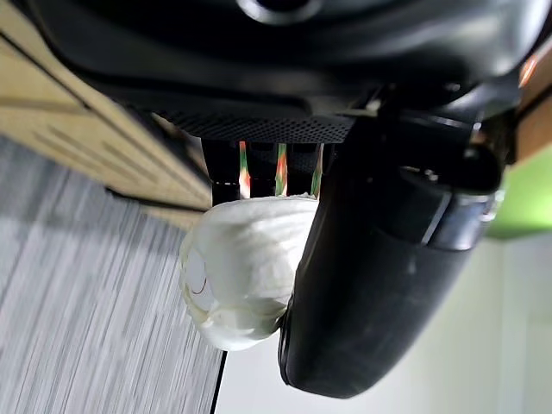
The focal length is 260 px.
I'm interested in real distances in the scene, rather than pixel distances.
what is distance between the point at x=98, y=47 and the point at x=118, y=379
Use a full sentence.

The estimated distance from the point at x=118, y=379 to the point at x=98, y=47 is 158.0 cm.

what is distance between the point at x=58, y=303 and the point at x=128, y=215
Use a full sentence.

The estimated distance from the point at x=128, y=215 to the point at x=58, y=303 is 39.6 cm.

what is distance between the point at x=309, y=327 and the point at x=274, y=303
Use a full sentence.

The estimated distance from the point at x=274, y=303 to the point at x=309, y=327 is 3.3 cm.

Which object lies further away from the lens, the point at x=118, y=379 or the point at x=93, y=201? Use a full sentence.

Of the point at x=118, y=379 and the point at x=93, y=201, the more distant from the viewpoint is the point at x=118, y=379.

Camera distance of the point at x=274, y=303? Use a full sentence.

Judging by eye, the point at x=274, y=303 is 9.5 cm from the camera.

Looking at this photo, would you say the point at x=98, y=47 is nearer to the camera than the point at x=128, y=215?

yes

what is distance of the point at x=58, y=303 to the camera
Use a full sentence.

Looking through the camera, the point at x=58, y=303 is about 86.3 cm away.

